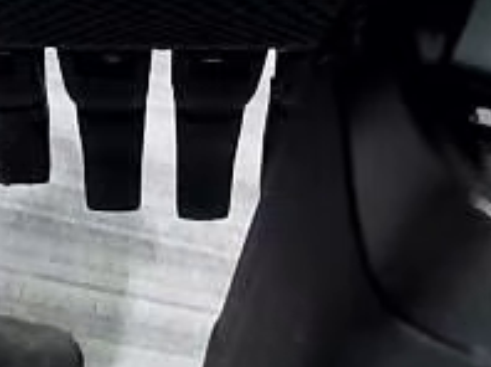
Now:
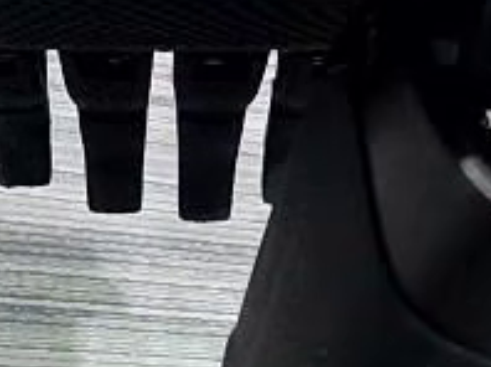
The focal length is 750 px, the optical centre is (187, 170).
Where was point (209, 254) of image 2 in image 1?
hidden
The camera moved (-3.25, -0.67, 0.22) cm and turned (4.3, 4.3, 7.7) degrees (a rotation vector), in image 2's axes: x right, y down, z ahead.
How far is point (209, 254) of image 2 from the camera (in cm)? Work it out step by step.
In image 1: hidden, so can't triangulate
Depth ≈ 58.9 cm
